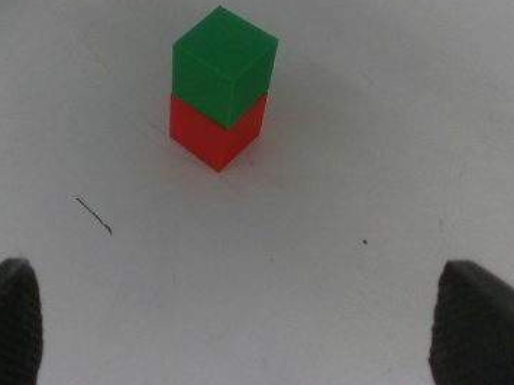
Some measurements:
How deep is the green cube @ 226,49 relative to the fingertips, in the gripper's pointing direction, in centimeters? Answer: 30.6 centimeters
